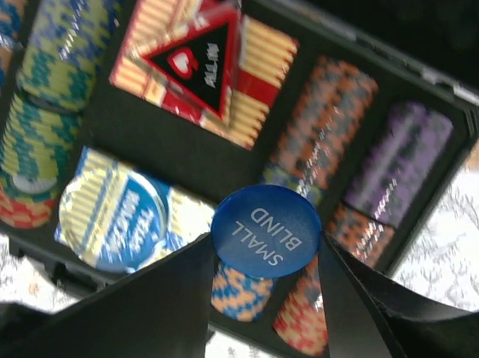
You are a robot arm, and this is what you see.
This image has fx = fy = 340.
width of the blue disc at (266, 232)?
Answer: 1.8 in
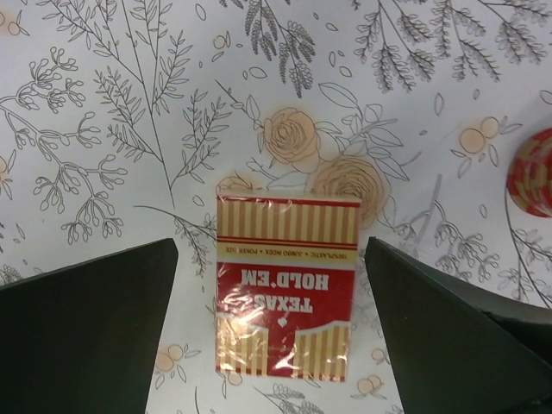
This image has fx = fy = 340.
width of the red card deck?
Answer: 2.5 in
